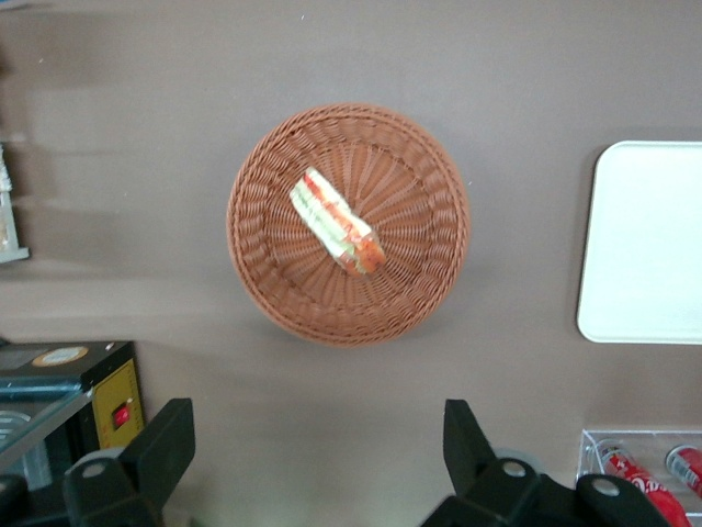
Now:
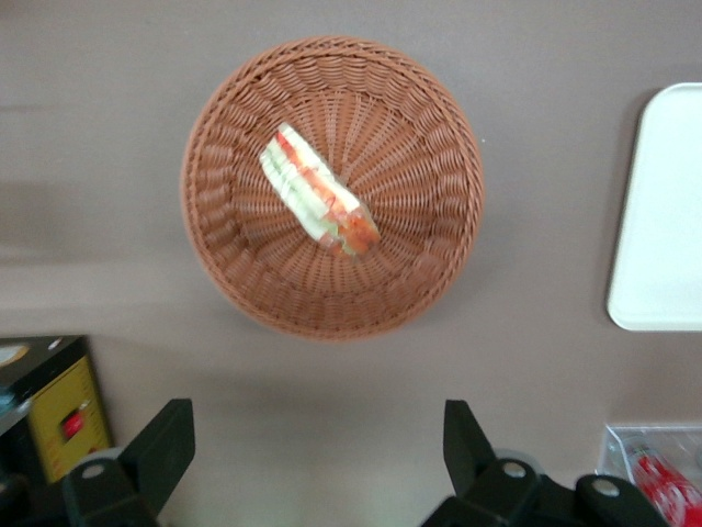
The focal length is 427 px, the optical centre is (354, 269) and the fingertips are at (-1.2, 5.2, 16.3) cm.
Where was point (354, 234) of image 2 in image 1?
[366, 255]
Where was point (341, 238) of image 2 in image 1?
[356, 257]
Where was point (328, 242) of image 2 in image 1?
[345, 260]
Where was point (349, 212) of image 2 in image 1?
[362, 236]
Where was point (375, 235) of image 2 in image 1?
[382, 257]
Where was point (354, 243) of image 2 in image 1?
[365, 262]
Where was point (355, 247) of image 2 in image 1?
[366, 266]
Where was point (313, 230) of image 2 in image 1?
[334, 250]
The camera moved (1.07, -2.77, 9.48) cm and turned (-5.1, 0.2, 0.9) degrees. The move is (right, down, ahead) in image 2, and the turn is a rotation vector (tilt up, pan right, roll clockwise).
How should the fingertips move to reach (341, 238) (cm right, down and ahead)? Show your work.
In image 1: (356, 257)
Lens distortion: small
With the camera's turn undone = (356, 257) rotated by (5.1, -0.2, -0.9) degrees = (354, 219)
Parallax in y = 219 - 238 = -19 px
Pixels from centre = 219 - 269 = -50 px
Depth = (focal length × move down - pixels from centre × move ahead) / parallax = (427 × (-2.77) - (-50) × 9.48) / (-19) = (-1182.79 - (-474)) / (-19) = -708.79 / (-19) = 37.3 cm
Right of the camera = (x - centre x) × depth / focal length = (341 - 354) × 37.3 / 427 = -1.1 cm
Down from the camera = (y - centre y) × depth / focal length = (238 - 269) × 37.3 / 427 = -2.7 cm
From the fingertips = (right, down, depth) - fingertips = (-1.1, -2.7, 37.3) - (-1.2, 5.2, 16.3) = (0.1, -7.9, 21.0) cm
If I closed now, would that point be between the fingertips? no
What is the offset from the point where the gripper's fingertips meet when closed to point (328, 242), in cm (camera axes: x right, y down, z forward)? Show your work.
In image 1: (345, 260)
Lens distortion: small
With the camera's turn undone = (345, 260) rotated by (5.1, -0.2, -0.9) degrees = (343, 222)
Parallax in y = 222 - 242 = -20 px
Pixels from centre = 222 - 269 = -47 px
Depth = (focal length × move down - pixels from centre × move ahead) / parallax = (427 × (-2.77) - (-47) × 9.48) / (-20) = (-1182.79 - (-445.56)) / (-20) = -737.23 / (-20) = 36.9 cm
Right of the camera = (x - centre x) × depth / focal length = (328 - 354) × 36.9 / 427 = -2.2 cm
Down from the camera = (y - centre y) × depth / focal length = (242 - 269) × 36.9 / 427 = -2.3 cm
From the fingertips = (right, down, depth) - fingertips = (-2.2, -2.3, 36.9) - (-1.2, 5.2, 16.3) = (-1.0, -7.5, 20.6) cm
If I closed now, would that point be between the fingertips? no
